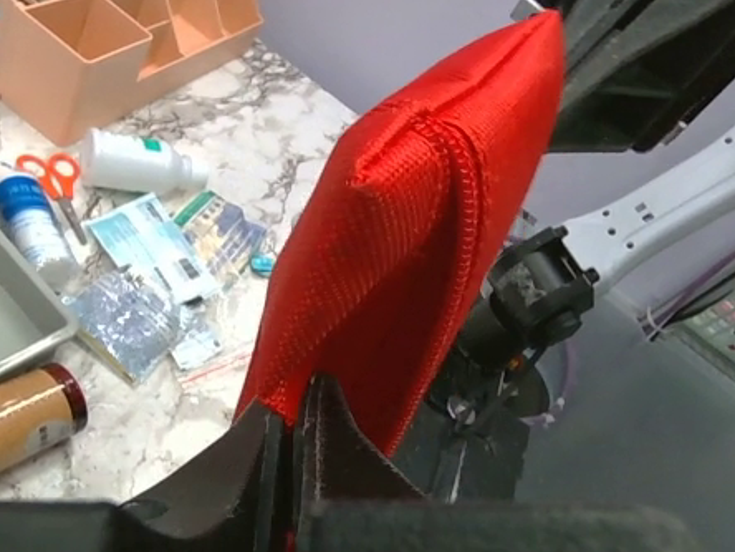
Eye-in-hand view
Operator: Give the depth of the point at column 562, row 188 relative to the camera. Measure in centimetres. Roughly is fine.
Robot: Estimated at 86 centimetres.
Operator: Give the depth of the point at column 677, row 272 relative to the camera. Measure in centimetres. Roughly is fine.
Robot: Estimated at 86 centimetres.
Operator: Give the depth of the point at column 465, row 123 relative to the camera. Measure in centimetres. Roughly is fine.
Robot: Estimated at 13 centimetres.
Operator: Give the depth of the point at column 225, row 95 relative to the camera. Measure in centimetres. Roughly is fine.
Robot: Estimated at 70 centimetres.
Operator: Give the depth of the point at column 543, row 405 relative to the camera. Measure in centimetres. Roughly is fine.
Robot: Estimated at 67 centimetres.
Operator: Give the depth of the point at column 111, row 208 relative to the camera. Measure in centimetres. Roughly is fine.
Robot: Estimated at 52 centimetres.
